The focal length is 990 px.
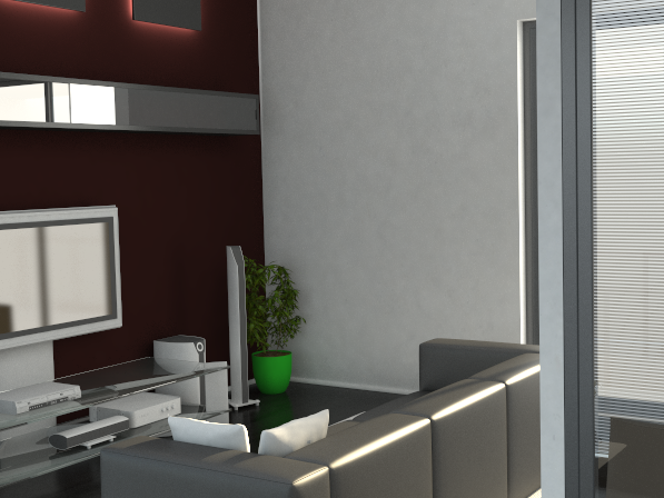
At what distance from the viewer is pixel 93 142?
6.58m

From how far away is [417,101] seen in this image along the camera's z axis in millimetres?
7201

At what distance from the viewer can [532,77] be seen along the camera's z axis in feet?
22.3

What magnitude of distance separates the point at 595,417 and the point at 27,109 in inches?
182

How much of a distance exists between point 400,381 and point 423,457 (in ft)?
11.4

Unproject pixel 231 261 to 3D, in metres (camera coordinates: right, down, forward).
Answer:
(-0.71, 0.09, 7.11)

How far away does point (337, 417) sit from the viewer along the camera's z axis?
268 inches

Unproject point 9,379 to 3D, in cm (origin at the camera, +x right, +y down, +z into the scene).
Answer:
(-192, 78, 598)

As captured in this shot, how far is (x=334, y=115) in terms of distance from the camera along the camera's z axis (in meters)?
7.62

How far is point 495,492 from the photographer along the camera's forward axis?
460 cm

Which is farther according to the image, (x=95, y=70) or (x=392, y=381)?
(x=392, y=381)

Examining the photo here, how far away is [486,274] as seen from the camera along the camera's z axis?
6997 millimetres

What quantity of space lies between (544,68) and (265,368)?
582 cm

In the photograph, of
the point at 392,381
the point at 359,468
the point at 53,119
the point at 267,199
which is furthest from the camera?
the point at 267,199

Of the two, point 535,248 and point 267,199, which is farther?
point 267,199

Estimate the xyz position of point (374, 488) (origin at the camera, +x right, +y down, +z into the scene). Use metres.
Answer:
(0.16, 0.90, 3.69)

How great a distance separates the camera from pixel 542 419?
196 cm

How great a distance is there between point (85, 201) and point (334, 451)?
3508 millimetres

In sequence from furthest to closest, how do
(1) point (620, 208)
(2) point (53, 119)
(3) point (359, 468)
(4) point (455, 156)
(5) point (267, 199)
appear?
(5) point (267, 199), (4) point (455, 156), (2) point (53, 119), (3) point (359, 468), (1) point (620, 208)

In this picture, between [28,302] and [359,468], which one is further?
[28,302]

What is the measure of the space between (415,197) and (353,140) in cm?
69

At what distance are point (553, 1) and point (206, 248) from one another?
19.1 feet

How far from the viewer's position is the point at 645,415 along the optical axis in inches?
72.7
